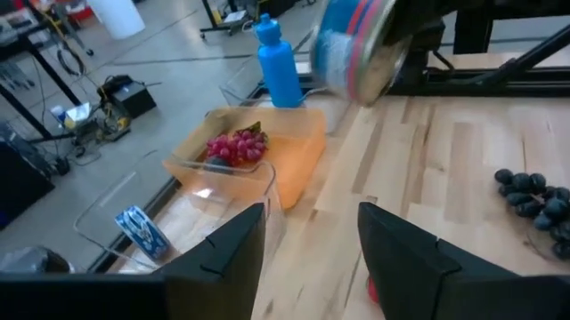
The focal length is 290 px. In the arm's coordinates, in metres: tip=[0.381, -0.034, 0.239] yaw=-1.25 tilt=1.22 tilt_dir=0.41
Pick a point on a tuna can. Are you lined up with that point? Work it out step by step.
Tuna can: at (347, 32)
Where the gripper would land if lowered straight down: below the picture
Error right in the picture ≈ 0.037 m
Error up in the picture ≈ 0.143 m
Picture right, in the arm's axes = (cos(yaw), sin(yaw)) = (cos(-1.25), sin(-1.25)) = (0.315, -0.949)
Picture up, in the arm's axes = (-sin(yaw), cos(yaw)) = (0.949, 0.315)
Move = error right · picture right + error up · picture up = 0.037 · (0.315, -0.949) + 0.143 · (0.949, 0.315) = (0.147, 0.010) m
New position = tip + move = (0.381, -0.034) + (0.147, 0.010) = (0.528, -0.024) m
Distance to move = √(0.147² + 0.010²) = 0.147 m
Lined up (within 0.02 m)? 0.147 ≥ 0.02, so no
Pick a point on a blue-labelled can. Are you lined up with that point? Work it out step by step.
Blue-labelled can: at (141, 230)
Where the gripper would land if lowered straight down: below the picture
Error right in the picture ≈ -0.258 m
Error up in the picture ≈ 0.162 m
Picture right, in the arm's axes = (cos(yaw), sin(yaw)) = (cos(-1.25), sin(-1.25)) = (0.315, -0.949)
Picture up, in the arm's axes = (-sin(yaw), cos(yaw)) = (0.949, 0.315)
Move = error right · picture right + error up · picture up = -0.258 · (0.315, -0.949) + 0.162 · (0.949, 0.315) = (0.072, 0.296) m
New position = tip + move = (0.381, -0.034) + (0.072, 0.296) = (0.453, 0.262) m
Distance to move = √(0.072² + 0.296²) = 0.305 m
Lined up (within 0.02 m)? 0.305 ≥ 0.02, so no
